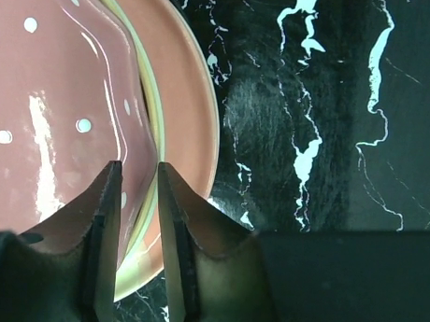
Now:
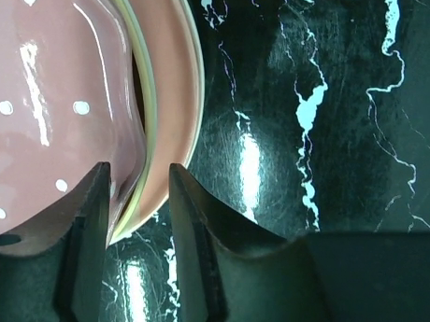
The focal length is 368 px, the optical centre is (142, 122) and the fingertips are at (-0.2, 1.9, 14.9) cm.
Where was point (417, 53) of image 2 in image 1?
[397, 112]
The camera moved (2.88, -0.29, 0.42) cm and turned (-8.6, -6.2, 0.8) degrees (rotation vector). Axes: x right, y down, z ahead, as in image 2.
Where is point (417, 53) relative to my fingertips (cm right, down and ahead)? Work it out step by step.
Same point in image 1: (397, 112)
Lens distortion: small
Corrected for the turn = (397, 112) rotated by (8.6, 6.2, -0.8) degrees = (466, 48)
Disparity in x = 466 - 417 = 49 px
Pixels from centre = 466 - 142 = 324 px
Depth = (focal length × move right - pixels from centre × move ahead) / disparity = (368 × 2.88 - 324 × 0.42) / 49 = (1059.84 - 136.08) / 49 = 923.76 / 49 = 18.9 cm
Right of the camera ≈ 14.3 cm
Down from the camera ≈ -3.6 cm
Offset = (right, down, depth) - fingertips = (14.3, -3.6, 18.9) - (-0.2, 1.9, 14.9) = (14.5, -5.5, 4.0) cm
Between the fingers? no
